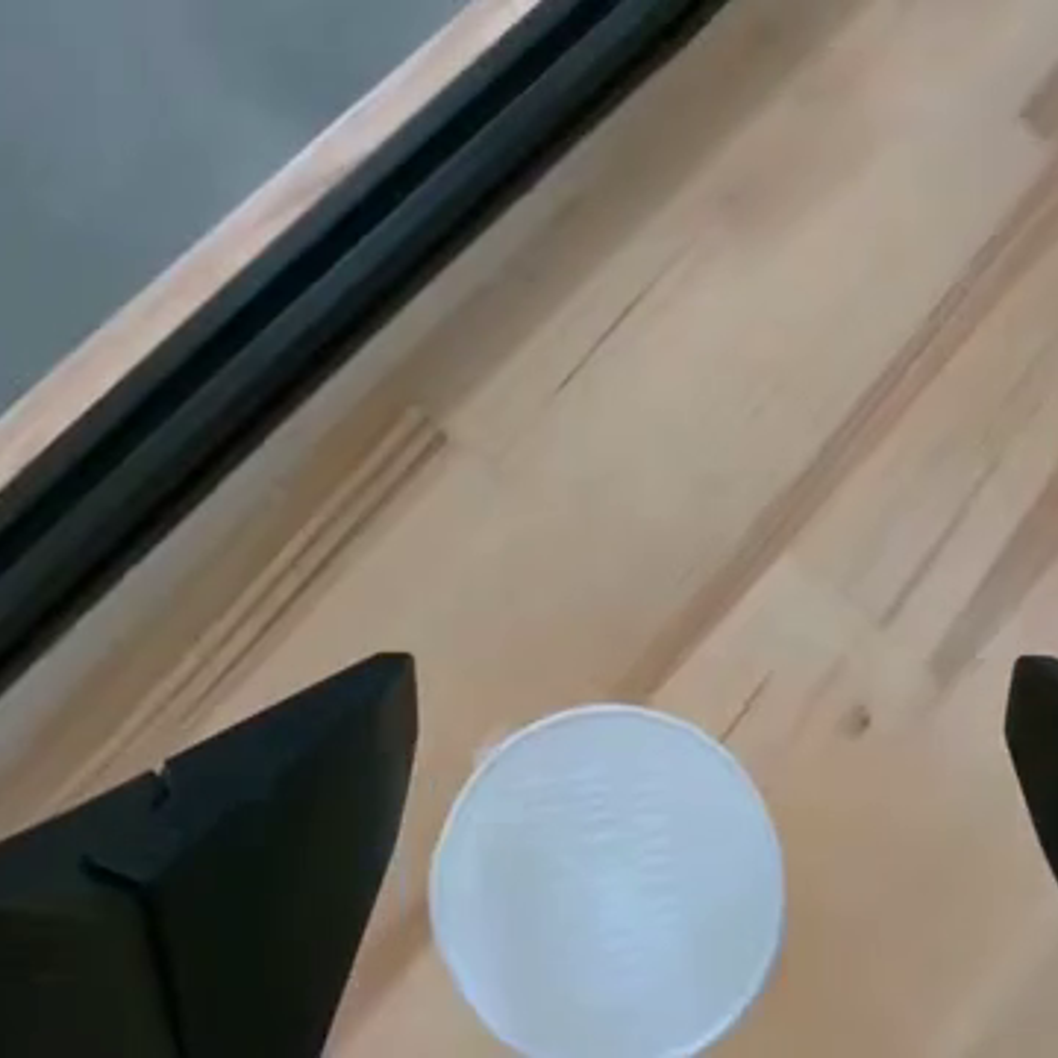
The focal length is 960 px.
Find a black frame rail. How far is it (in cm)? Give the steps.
Pixel: (260, 324)
Edge pixels: (141, 366), (232, 466)
Size in the image = √((232 - 141)² + (466 - 366)²) = 135 px
Real size ≈ 2.6 cm
Depth = focal length × real size / size in the image = 960 × 2.6 / 135 = 18.5 cm
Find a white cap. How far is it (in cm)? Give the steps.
Pixel: (603, 877)
Edge pixels: (430, 880), (783, 880)
Size in the image = 783 - 430 = 353 px
Real size ≈ 4.4 cm
Depth = focal length × real size / size in the image = 960 × 4.4 / 353 = 12.0 cm
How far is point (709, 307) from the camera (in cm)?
20.9
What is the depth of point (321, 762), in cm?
7.9
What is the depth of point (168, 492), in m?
0.192
